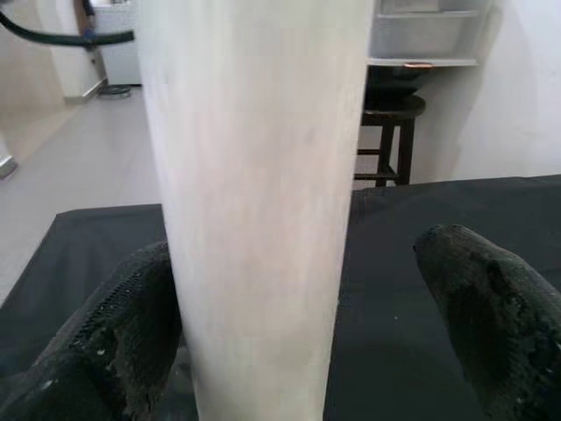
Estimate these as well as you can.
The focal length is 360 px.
- Is it the leg @ <264, 220> or the spot at <463, 153> that's farther from the camera? Answer in JSON.
- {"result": "spot at <463, 153>"}
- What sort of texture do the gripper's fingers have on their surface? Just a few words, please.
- Rough, finely ridged black surface
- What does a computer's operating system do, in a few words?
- Manages hardware and runs programs
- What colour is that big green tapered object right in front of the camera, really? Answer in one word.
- White
- Work out how far the spot at <77, 255> is from the camera's viewpoint. Give it in cm. Answer in JSON.
- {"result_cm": 34.2}
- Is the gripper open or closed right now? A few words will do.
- Open, fingers apart
- Which has the lower depth value, the spot at <195, 121> or the spot at <105, 260>? Answer in JSON.
- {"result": "spot at <195, 121>"}
